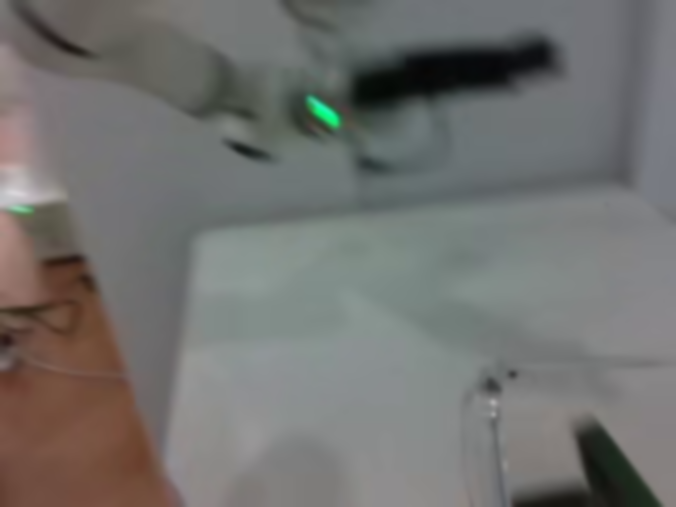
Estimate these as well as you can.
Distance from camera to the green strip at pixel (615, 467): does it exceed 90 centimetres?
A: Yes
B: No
B
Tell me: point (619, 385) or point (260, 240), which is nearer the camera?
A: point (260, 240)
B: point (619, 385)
B
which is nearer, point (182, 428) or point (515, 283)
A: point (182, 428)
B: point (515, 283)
A
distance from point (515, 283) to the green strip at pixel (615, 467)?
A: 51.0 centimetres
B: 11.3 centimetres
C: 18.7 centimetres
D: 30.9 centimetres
D
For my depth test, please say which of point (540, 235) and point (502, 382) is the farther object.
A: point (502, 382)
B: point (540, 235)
B
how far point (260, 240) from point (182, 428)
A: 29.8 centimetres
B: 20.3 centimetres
A
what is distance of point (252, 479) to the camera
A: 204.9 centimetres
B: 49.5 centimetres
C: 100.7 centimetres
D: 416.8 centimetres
B
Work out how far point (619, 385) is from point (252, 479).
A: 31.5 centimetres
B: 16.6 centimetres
A
